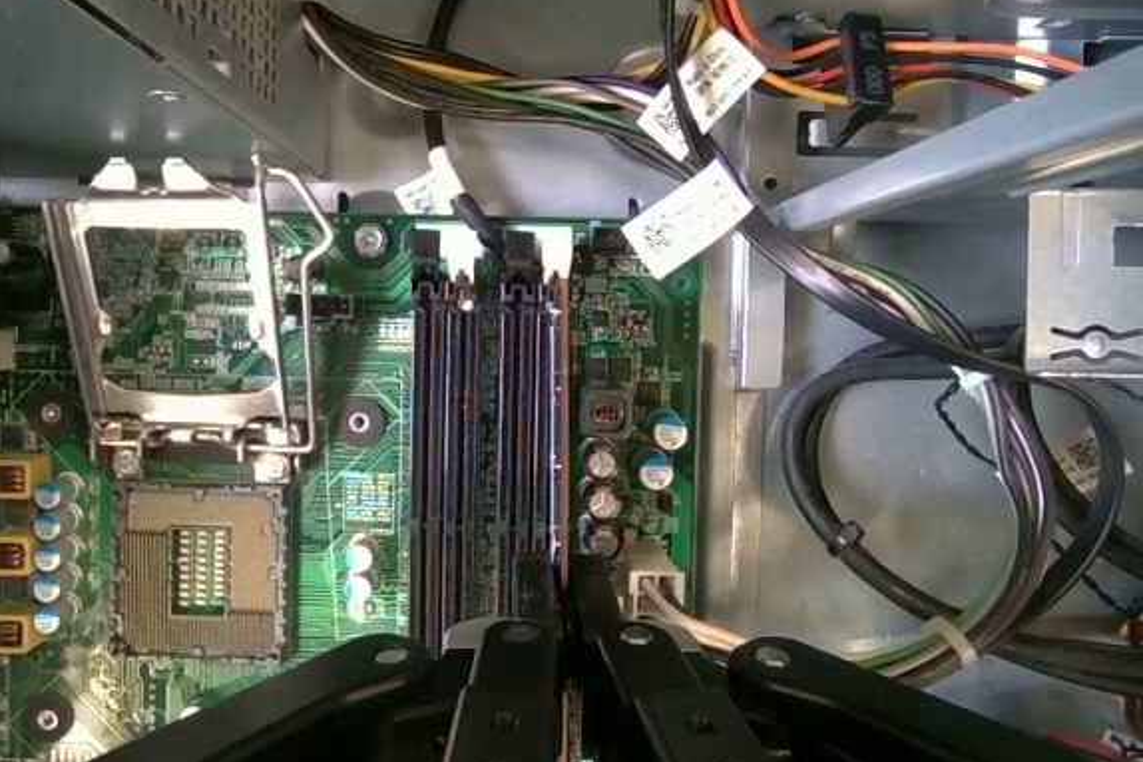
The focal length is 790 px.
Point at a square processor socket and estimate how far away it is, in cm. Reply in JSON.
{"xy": [202, 554], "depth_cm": 18.8}
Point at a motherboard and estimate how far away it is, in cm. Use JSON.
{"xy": [494, 406], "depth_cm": 18.2}
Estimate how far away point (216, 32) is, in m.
0.123
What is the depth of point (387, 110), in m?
0.195
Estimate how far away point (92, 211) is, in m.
0.165
